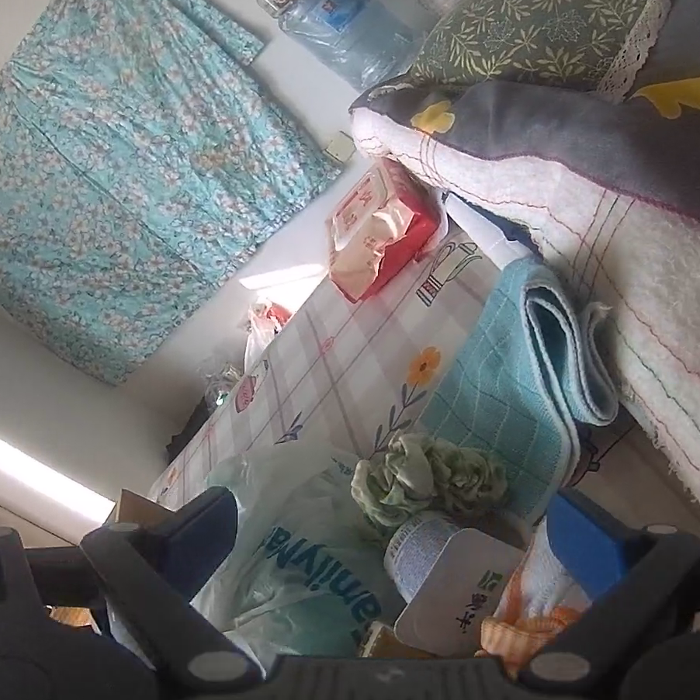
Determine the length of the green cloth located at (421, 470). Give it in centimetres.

Approx. 8.4 centimeters

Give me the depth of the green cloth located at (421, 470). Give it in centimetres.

Approx. 30.1 centimeters

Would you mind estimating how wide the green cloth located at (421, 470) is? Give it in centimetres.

Approx. 4.1 centimeters

